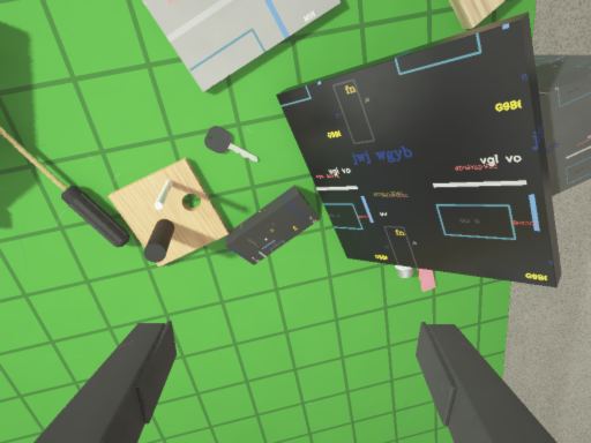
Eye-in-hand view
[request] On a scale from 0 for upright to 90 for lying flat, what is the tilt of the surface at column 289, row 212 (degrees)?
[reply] 60
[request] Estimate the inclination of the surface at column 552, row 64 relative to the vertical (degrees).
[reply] 0
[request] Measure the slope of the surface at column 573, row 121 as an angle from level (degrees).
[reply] 0
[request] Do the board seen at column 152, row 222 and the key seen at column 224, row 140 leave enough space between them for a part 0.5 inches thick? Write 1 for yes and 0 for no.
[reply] 1
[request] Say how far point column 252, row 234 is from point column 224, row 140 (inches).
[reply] 3.5
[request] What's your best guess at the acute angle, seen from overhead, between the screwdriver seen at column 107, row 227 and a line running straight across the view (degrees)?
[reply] 54
